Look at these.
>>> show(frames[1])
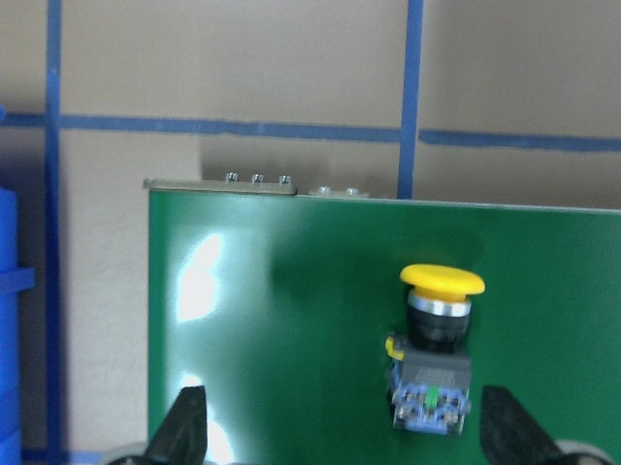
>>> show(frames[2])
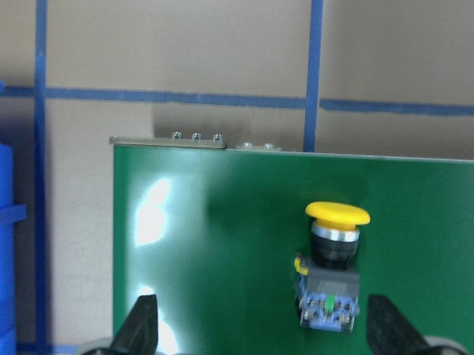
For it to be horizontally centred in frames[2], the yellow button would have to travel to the left.
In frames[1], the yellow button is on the right.
